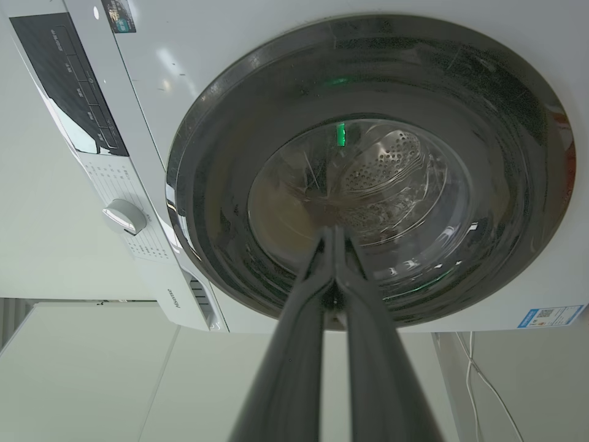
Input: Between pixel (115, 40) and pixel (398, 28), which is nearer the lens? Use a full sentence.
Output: The nearer to the camera, of pixel (398, 28) and pixel (115, 40), is pixel (398, 28).
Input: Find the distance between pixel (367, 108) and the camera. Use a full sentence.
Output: In camera coordinates, pixel (367, 108) has a depth of 11.5 inches.
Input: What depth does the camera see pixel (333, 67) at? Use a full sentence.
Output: The camera is separated from pixel (333, 67) by 10.5 inches.
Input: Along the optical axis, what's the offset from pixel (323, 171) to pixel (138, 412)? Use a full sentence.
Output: The distance from the camera to pixel (138, 412) exceeds that to pixel (323, 171) by 30.0 inches.
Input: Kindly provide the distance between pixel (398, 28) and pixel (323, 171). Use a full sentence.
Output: The direct distance between pixel (398, 28) and pixel (323, 171) works out to 7.8 inches.
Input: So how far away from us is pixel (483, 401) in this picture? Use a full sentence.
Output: Along the camera's viewing axis, pixel (483, 401) is 38.5 inches out.
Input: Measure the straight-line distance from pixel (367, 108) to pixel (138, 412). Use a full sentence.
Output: Pixel (367, 108) and pixel (138, 412) sit about 54.1 inches from each other.
